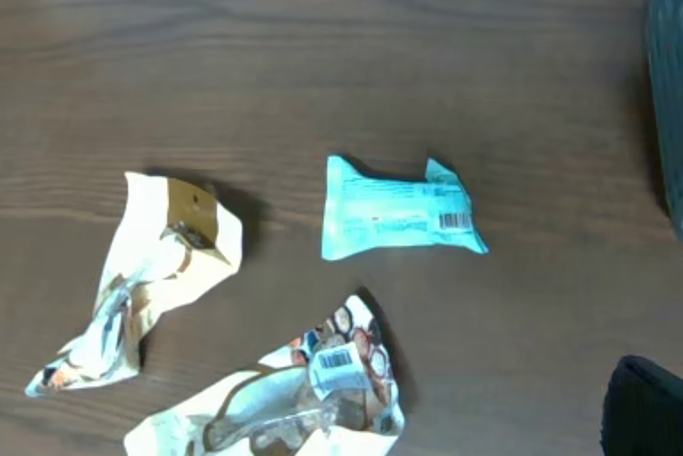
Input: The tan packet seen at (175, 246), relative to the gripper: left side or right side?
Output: Easy: left.
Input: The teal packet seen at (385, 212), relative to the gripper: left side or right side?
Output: Easy: right.
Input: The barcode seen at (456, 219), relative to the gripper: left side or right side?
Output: Easy: right.
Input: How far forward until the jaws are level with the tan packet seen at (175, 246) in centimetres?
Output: Roughly 33.7cm.
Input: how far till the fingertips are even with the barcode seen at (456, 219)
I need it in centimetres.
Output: 30.4cm or so.
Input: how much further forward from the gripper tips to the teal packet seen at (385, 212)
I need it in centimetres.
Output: Around 32.0cm forward.
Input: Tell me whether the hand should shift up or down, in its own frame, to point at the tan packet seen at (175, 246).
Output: You'd move down.
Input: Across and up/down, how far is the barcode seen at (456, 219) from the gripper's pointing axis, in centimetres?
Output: Shift 14.5cm right and 13.4cm down.
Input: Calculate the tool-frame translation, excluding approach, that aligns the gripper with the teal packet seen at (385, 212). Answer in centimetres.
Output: The gripper should go 9.5cm right and 13.6cm down.
